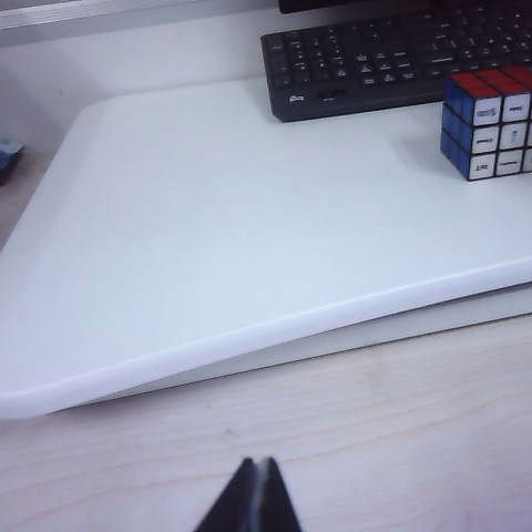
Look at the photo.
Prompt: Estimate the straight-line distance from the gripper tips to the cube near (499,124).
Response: 30.4 centimetres

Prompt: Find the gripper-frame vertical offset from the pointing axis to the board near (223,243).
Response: Down by 6.4 centimetres

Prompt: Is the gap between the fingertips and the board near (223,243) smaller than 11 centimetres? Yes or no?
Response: No

